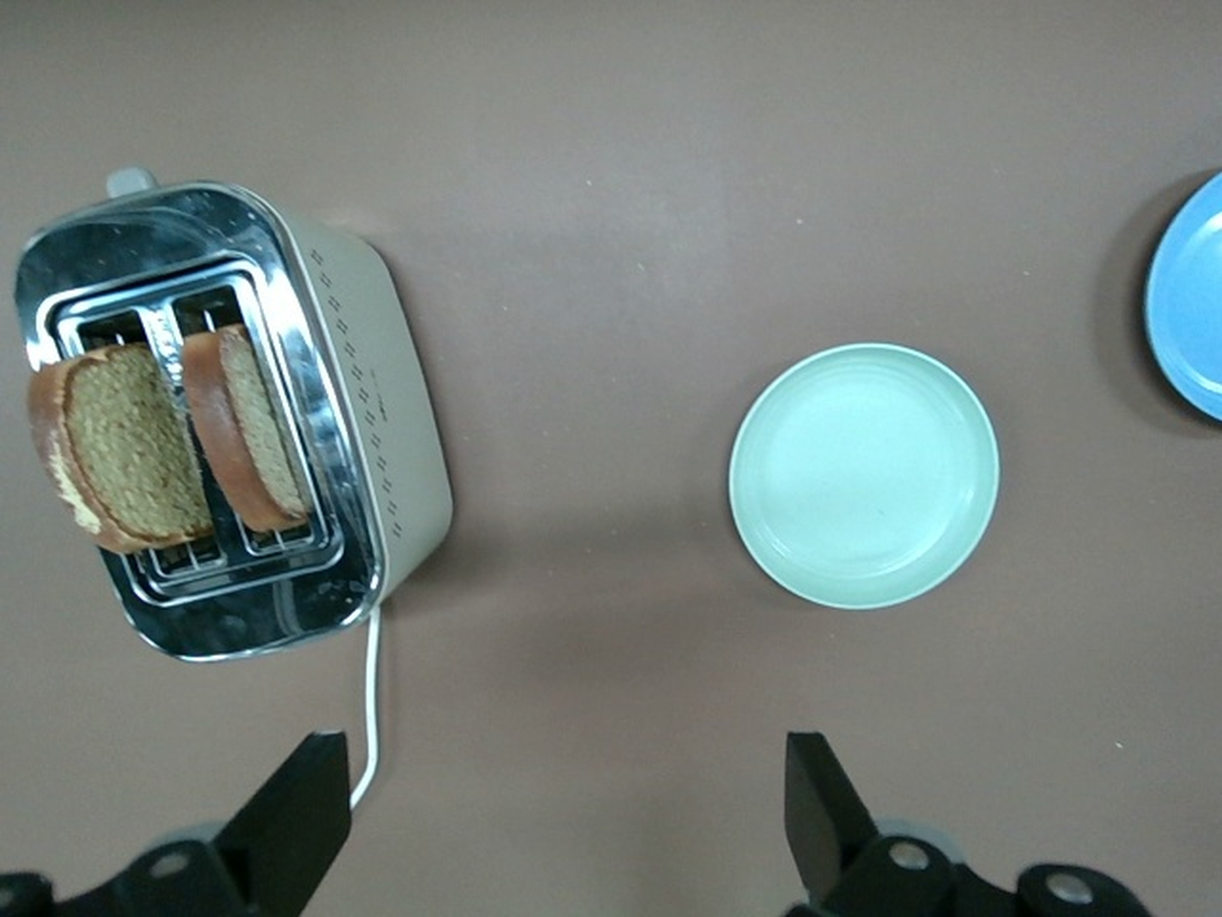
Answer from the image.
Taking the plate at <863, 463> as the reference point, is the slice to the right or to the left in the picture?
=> left
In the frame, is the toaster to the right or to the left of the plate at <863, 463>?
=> left
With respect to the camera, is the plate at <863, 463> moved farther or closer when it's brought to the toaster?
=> closer
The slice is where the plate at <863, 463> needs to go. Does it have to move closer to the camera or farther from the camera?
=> closer
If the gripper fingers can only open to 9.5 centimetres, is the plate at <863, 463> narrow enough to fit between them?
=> no
